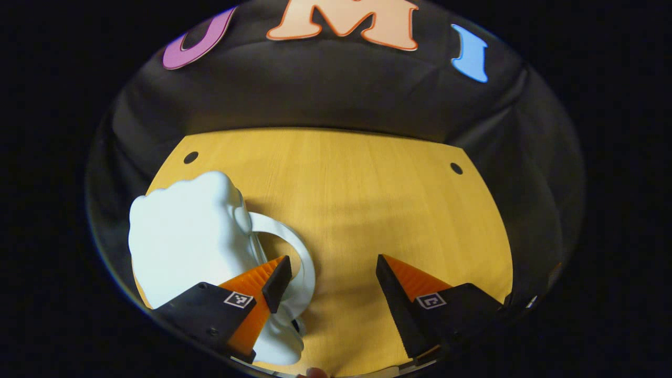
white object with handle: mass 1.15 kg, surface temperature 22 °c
What distance is there between point <378, 76> and the wooden table @ <367, 199>? 338 mm
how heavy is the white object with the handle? 1.15 kg
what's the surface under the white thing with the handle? a light wooden board or tabletop
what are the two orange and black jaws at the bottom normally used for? gripping and picking things up
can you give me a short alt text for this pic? A fisheye view of a gripper with orange and black jaws over a wooden surface, beside a white object with a curved handle and below colourful letters on dark fabric.
